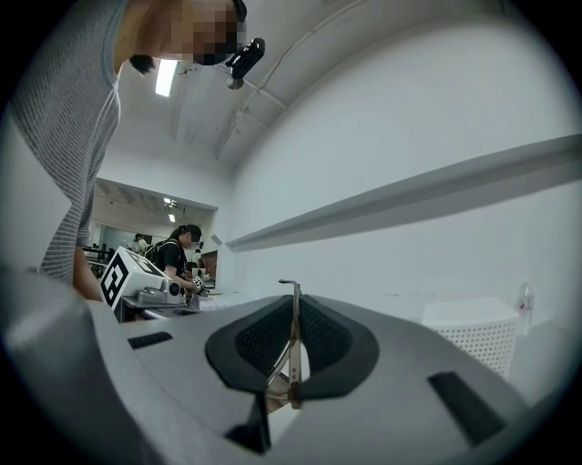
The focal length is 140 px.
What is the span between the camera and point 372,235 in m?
0.66

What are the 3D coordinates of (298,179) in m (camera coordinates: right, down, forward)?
(0.051, -0.373, 0.935)

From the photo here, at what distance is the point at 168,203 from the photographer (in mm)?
3178

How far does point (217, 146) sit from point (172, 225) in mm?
3678

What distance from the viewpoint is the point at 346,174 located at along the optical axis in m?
0.64

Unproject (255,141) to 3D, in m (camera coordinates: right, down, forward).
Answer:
(-0.546, -1.378, 1.834)

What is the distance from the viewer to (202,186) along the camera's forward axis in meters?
1.93

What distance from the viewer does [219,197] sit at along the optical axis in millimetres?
2104

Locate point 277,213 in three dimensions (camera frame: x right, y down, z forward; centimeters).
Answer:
(-10.6, -14.8, 106.0)

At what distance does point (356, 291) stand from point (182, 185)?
2470mm

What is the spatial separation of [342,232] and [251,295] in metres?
1.23

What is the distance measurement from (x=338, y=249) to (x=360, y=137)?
648 mm

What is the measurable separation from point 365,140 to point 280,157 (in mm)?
814

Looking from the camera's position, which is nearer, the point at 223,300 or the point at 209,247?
the point at 223,300

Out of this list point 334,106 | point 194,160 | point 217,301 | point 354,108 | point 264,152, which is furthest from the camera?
point 194,160

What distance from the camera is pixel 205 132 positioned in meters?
1.72

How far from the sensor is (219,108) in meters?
1.36

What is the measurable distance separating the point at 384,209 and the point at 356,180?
0.709ft

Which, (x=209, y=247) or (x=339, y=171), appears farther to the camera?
(x=209, y=247)

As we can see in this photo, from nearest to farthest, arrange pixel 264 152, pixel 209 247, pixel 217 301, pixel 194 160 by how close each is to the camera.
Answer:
pixel 217 301, pixel 264 152, pixel 194 160, pixel 209 247

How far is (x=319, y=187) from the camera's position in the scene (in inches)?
30.55

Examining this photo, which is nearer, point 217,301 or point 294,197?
point 294,197

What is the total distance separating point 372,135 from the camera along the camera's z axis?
1.783 feet
